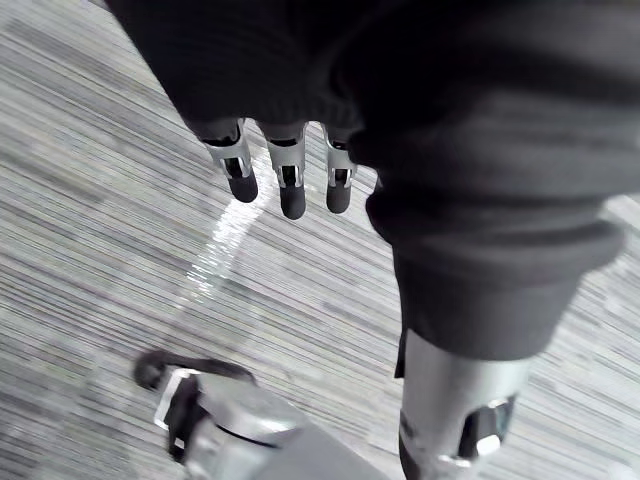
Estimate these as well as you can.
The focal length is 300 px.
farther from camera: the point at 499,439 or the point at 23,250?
point at 23,250
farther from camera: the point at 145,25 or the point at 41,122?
point at 41,122
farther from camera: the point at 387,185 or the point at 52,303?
point at 52,303
